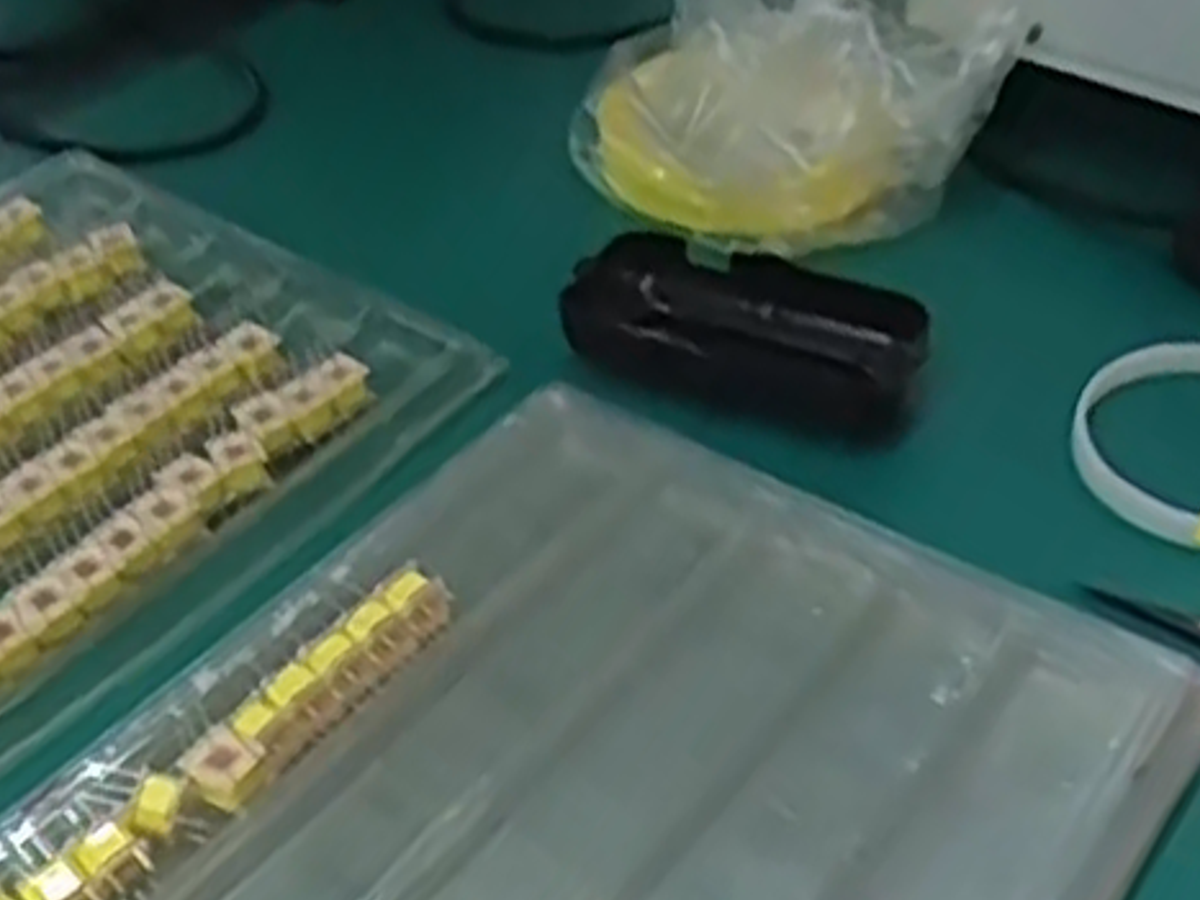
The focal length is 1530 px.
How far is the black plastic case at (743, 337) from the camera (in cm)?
48.4
